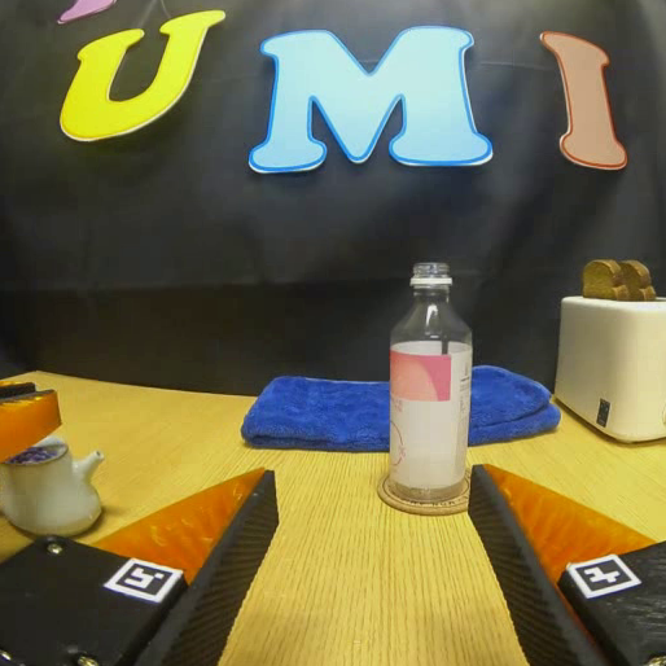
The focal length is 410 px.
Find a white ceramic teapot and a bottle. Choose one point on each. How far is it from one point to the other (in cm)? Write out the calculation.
White ceramic teapot: pixel (53, 473), depth ≈ 17.5 cm
Bottle: pixel (428, 334), depth ≈ 27.1 cm
Offset in the image plane ≈ 25.4 cm
Depth offset = 27.1 − 17.5 = 9.6 cm
Distance = √(offset in the image plane² + depth offset²) = √(25.4² + 9.6²) = 27.2 cm
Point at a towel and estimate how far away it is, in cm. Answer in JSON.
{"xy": [312, 412], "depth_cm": 42.8}
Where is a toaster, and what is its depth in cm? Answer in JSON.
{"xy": [635, 344], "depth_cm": 33.6}
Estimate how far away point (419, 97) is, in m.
0.571
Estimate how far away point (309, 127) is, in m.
0.562
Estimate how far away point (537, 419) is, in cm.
40.5
